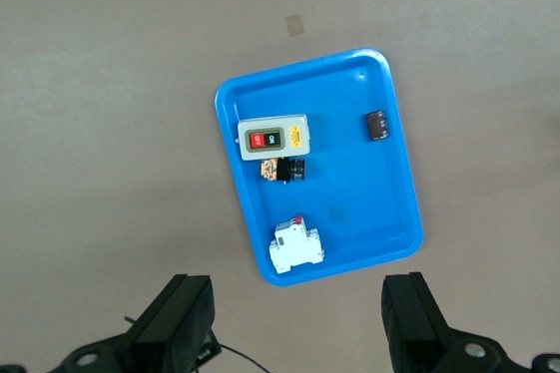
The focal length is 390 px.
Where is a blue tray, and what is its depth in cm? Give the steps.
Position in the image: (355, 194)
Endpoints: (296, 64), (345, 272)
Size in the image = √((345 - 296)² + (272 - 64)²) = 214 px
Physical size ≈ 32.8 cm
Distance = focal length × physical size / size in the image = 390 × 32.8 / 214 = 59.8 cm
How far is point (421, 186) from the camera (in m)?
0.62
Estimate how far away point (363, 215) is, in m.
0.63
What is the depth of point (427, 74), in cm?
60.0
